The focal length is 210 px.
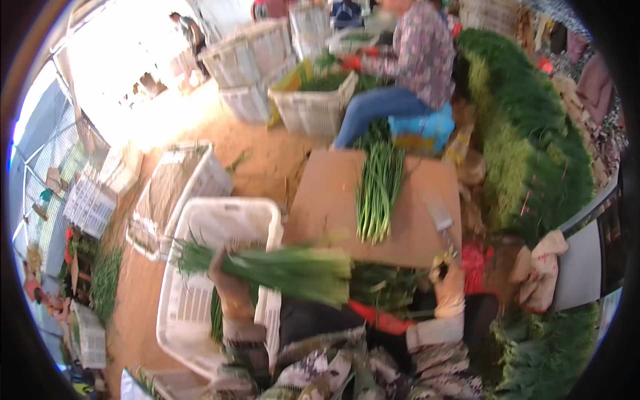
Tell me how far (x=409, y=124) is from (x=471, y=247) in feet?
2.205

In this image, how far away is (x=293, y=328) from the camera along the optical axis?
450mm

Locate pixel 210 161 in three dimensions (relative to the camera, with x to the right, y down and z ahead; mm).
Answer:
(-568, -189, 921)

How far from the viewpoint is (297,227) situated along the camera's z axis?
675 mm

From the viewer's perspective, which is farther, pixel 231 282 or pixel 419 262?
pixel 419 262

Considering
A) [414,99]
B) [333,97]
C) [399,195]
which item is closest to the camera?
[399,195]

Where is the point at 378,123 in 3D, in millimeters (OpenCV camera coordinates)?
(320, -429, 1080)

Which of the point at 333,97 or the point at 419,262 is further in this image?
the point at 333,97

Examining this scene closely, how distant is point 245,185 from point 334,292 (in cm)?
97.5

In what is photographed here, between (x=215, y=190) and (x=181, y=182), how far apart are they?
0.233m

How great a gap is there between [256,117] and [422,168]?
1.310 meters

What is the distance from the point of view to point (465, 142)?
0.903 meters

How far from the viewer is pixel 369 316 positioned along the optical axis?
1.677ft

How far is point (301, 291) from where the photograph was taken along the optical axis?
0.394 metres

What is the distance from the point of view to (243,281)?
0.384 m

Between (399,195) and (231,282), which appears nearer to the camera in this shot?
(231,282)

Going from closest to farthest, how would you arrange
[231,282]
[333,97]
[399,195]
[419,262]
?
[231,282] < [419,262] < [399,195] < [333,97]

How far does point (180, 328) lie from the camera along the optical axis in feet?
1.944

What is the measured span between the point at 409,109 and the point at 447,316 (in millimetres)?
864

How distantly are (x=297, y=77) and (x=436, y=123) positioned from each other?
97.5cm

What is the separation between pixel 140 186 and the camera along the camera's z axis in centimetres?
148.9

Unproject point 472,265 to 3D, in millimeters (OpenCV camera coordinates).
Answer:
(689, 305, 715)

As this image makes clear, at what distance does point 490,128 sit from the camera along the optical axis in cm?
88.9
